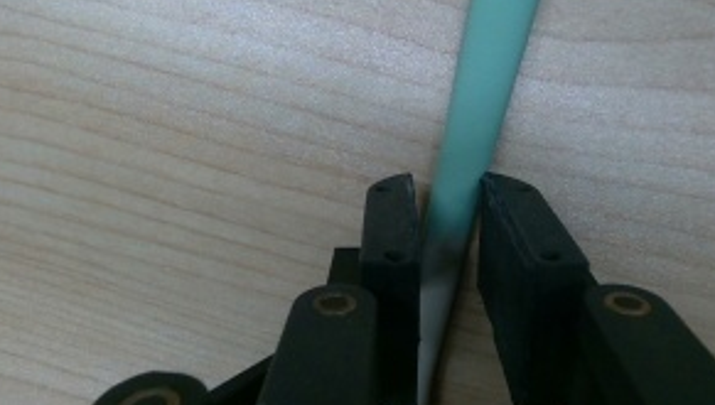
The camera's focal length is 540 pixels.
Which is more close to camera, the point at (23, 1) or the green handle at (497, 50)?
the green handle at (497, 50)
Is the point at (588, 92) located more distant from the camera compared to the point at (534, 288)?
yes
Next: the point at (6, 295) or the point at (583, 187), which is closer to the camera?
the point at (583, 187)
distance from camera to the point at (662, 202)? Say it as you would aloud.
one hundred four millimetres
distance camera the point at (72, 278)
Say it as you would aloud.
one hundred twenty-six millimetres
